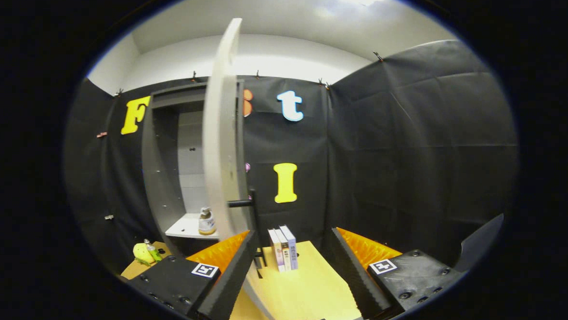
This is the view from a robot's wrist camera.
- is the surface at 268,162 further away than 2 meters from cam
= No
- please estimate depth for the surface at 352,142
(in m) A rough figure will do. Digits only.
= 0.98
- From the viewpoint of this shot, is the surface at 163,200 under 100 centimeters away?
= Yes
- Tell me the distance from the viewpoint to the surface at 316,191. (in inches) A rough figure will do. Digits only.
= 43
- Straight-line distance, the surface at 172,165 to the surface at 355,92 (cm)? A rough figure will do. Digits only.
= 121
